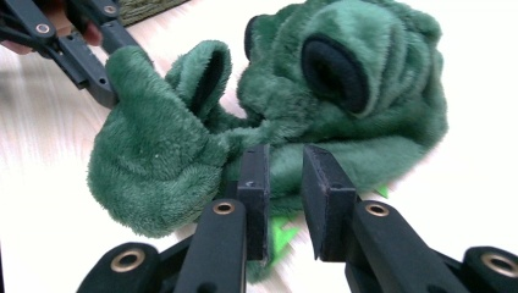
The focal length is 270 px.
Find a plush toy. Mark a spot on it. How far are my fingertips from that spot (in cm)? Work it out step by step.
Where the fingertips would meet: at (279, 161), depth: about 11.2 cm
Plush toy: at (358, 110), depth: about 15.5 cm
Forward = object depth - fingertip depth = 15.5 - 11.2 = 4.3 cm
Right of the fingertips: about 5.0 cm
Down from the fingertips: about -2.8 cm
Distance = sqrt(forward^2 + right^2 + down^2) = sqrt(4.3^2 + 5.0^2 + (-2.8)^2) = 7.2 cm
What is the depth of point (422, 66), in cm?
14.8
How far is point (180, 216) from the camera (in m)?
0.14
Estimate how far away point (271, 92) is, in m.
0.17
